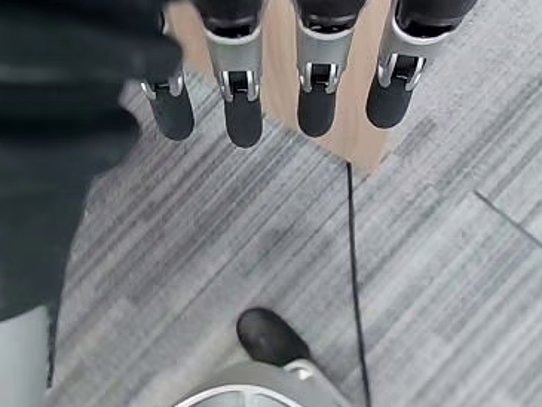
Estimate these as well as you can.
1. Which object lies further away from the lens, the surface at (465, 168) or the surface at (103, 45)?
the surface at (465, 168)
2. Can you measure the surface at (198, 381) to the surface at (426, 388)?
296mm
3. What is the distance between the camera and the surface at (223, 153)?
665mm
